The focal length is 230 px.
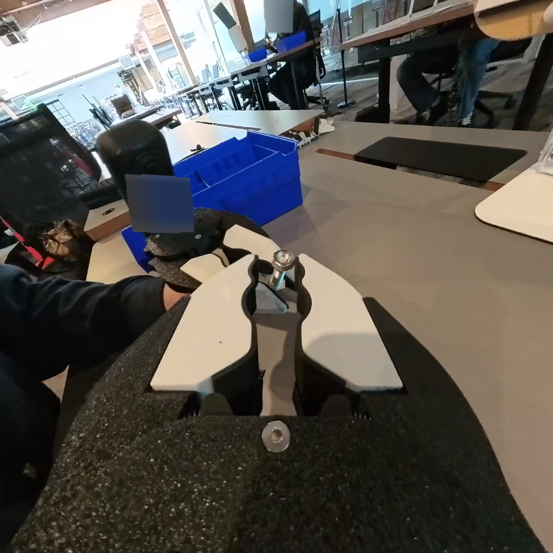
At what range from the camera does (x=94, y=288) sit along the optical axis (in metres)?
0.284

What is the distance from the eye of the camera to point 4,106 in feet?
14.088

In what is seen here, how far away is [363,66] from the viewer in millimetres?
4336

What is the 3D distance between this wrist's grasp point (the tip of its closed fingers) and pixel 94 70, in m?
7.202

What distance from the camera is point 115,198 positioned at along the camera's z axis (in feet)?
2.267

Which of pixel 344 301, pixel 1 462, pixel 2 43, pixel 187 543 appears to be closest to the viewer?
pixel 187 543

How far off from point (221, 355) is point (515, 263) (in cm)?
29.5

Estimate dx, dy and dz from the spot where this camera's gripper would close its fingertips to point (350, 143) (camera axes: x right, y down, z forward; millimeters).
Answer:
(174, -304, 407)

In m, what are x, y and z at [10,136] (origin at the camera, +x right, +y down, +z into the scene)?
(-1.177, -0.622, 1.028)

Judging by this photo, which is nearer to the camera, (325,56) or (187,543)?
(187,543)

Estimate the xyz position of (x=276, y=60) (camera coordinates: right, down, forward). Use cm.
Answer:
(0.2, -244.2, 262.1)

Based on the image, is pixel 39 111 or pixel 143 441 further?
pixel 39 111

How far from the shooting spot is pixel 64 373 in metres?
0.308

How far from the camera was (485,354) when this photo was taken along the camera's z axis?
0.592 feet

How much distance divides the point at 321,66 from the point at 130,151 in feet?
13.531

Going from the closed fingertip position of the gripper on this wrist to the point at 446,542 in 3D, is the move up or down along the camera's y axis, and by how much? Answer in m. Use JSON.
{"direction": "down", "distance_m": 0.052}

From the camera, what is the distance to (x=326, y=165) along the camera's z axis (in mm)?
504

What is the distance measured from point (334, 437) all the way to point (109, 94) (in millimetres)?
7078

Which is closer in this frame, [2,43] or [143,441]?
[143,441]

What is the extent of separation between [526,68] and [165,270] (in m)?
4.003

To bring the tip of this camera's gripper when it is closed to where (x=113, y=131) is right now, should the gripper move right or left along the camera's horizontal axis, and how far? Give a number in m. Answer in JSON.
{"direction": "left", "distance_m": 0.111}

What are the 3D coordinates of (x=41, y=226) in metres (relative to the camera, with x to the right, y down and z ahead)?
(-1.108, -0.234, 1.094)

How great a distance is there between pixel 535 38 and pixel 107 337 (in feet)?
14.179

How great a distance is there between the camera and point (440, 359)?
18.8 centimetres

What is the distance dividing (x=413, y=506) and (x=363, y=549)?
0.011 meters

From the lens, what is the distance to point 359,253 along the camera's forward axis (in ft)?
0.968

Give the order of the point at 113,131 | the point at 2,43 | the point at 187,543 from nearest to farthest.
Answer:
the point at 187,543
the point at 113,131
the point at 2,43
